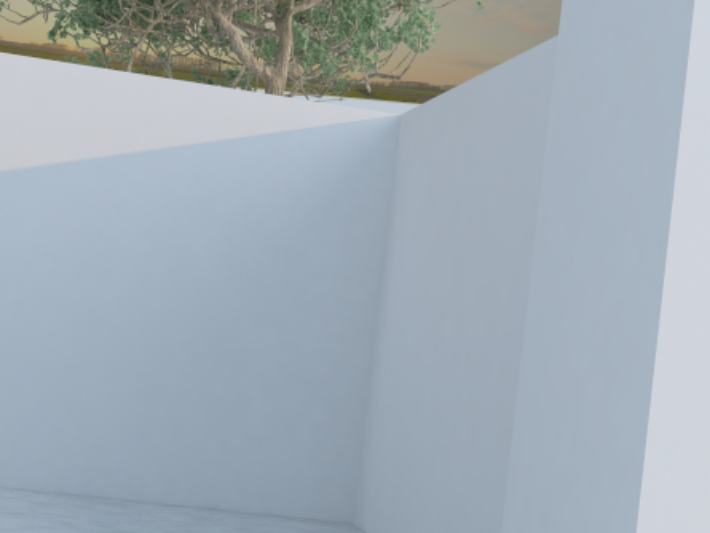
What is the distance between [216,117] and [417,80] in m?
13.9

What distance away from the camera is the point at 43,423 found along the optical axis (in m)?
7.27

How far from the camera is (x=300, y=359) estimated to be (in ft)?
25.0

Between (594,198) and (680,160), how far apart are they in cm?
52

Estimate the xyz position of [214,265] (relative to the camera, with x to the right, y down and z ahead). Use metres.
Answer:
(-0.75, 0.00, 7.51)

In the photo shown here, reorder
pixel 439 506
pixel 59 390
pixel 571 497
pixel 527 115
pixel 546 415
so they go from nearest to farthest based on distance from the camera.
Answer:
pixel 571 497 → pixel 546 415 → pixel 527 115 → pixel 439 506 → pixel 59 390

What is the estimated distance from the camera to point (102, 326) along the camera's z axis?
7.36 meters

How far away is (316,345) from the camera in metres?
7.63

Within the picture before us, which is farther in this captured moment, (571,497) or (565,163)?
(565,163)

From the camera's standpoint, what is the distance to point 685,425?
12.3ft

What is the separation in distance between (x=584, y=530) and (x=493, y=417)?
5.60ft

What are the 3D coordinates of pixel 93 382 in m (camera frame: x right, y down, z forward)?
(-1.38, 0.61, 7.34)

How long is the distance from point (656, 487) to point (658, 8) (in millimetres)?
1328

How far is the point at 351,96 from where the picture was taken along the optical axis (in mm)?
21299

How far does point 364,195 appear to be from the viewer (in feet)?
25.3

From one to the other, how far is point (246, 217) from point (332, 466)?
4.67 feet

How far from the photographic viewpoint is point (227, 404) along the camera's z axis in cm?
750

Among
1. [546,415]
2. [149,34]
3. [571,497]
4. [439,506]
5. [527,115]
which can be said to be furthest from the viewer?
[149,34]

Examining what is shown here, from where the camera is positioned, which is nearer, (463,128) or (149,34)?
(463,128)

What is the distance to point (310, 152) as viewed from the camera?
7.66 meters

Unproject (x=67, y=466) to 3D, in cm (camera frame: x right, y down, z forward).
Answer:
(-150, 105, 729)

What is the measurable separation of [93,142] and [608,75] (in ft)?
12.3

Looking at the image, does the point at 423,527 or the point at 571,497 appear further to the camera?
the point at 423,527
